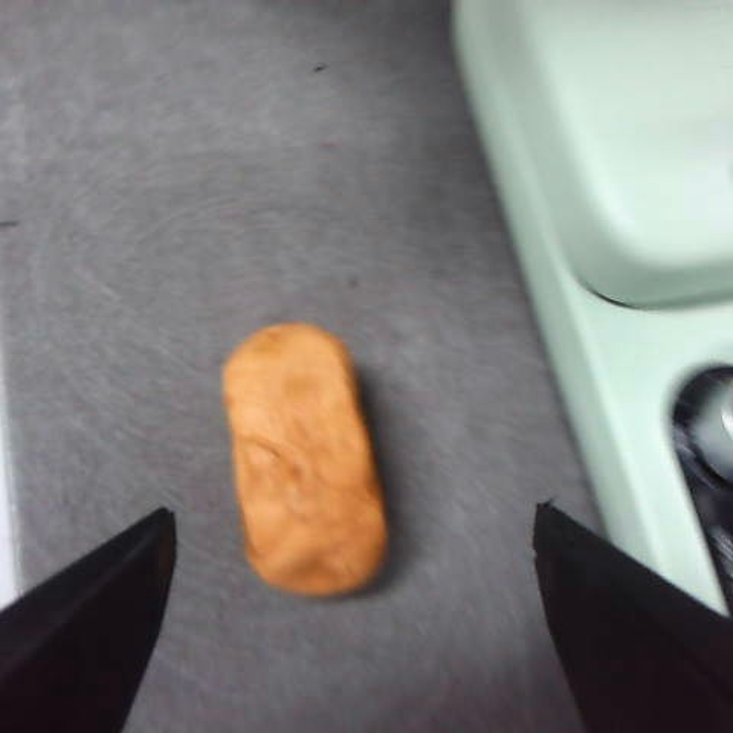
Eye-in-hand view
Give the pixel coordinates of the orange-brown potato. Format: JSON Answer: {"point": [306, 455]}
